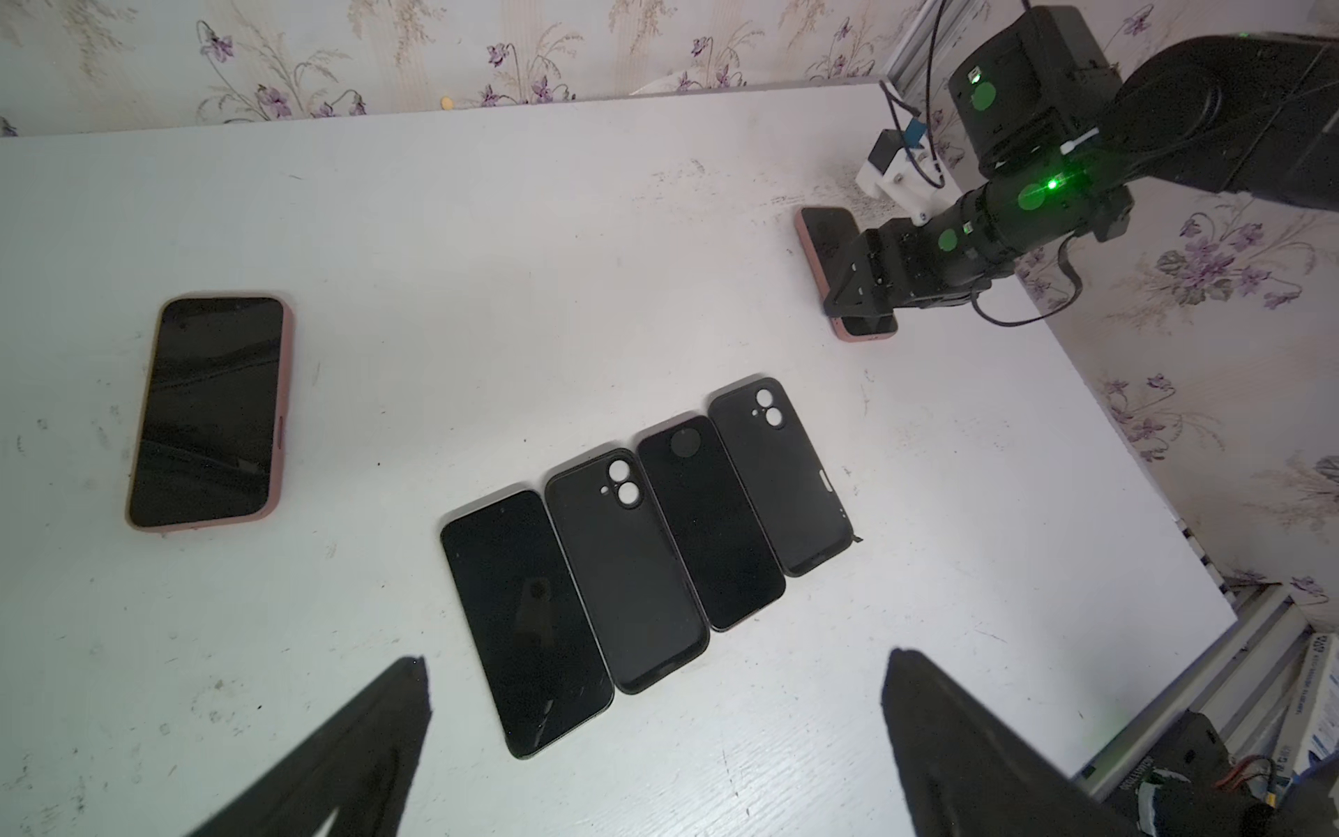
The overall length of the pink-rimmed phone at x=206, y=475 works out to 15.1 centimeters.
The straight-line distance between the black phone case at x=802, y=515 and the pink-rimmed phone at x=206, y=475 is 41.4 centimeters.
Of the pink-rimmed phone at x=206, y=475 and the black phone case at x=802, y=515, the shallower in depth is the pink-rimmed phone.
